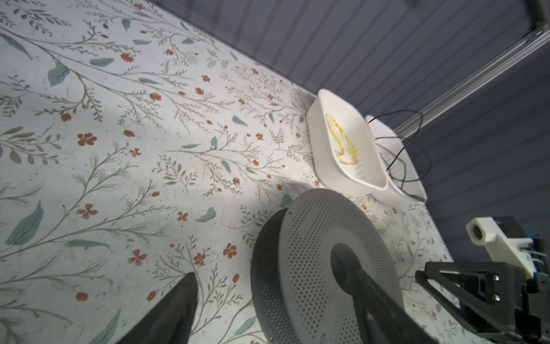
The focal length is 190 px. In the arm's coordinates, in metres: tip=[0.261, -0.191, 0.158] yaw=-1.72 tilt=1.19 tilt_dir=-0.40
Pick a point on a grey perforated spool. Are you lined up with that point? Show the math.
Grey perforated spool: pixel (321, 267)
Where the gripper would land if it went straight down: (199, 308)
Gap right in the image ≈ 0.108 m
Gap up in the image ≈ 0.033 m
Image right, in the arm's axes = (cos(yaw), sin(yaw)) = (cos(-1.72), sin(-1.72)) = (-0.149, -0.989)
Image up, in the arm's axes = (-sin(yaw), cos(yaw)) = (0.989, -0.149)
Move = gap right · image right + gap up · image up = 0.108 · (-0.149, -0.989) + 0.033 · (0.989, -0.149) = (0.017, -0.112) m
Target = tip + move = (0.261, -0.191) + (0.017, -0.112) = (0.278, -0.303) m
Length of the move = √(0.017² + (-0.112)²) = 0.113 m
Lined up (within 0.02 m)? 0.113 ≥ 0.02, so no
